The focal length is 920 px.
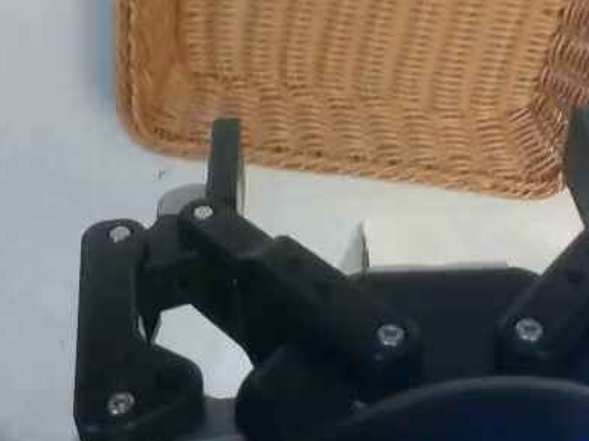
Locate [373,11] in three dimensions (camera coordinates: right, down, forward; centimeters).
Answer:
(4.9, -12.9, 58.3)

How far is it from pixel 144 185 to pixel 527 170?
27.4 centimetres

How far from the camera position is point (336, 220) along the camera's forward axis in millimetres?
706

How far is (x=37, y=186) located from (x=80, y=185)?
0.104 ft

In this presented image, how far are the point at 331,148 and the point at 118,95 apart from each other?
5.50 inches

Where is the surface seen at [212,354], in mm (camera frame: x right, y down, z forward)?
(-71, 118, 806)

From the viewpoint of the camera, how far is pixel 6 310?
30.60 inches

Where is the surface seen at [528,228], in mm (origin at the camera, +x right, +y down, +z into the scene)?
(178, 6, 709)

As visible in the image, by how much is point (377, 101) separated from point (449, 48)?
0.059 meters

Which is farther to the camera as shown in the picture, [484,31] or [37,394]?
[37,394]

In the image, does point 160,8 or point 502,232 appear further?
point 502,232

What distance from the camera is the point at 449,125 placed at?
0.630 meters

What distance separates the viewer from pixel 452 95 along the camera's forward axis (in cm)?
62.3

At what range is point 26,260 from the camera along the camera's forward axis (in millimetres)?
739

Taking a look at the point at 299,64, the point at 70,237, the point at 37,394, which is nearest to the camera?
the point at 299,64

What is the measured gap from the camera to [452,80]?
61.5 cm

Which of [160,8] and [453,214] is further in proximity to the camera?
[453,214]

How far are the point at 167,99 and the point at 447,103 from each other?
187 millimetres

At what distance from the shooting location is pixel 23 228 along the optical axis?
0.717 meters

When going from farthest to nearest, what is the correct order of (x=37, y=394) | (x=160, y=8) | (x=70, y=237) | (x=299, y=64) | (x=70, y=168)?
(x=37, y=394) > (x=70, y=237) > (x=70, y=168) > (x=299, y=64) > (x=160, y=8)

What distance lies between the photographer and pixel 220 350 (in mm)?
803

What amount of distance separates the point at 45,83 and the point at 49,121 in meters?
0.031

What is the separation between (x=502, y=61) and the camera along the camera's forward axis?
606mm
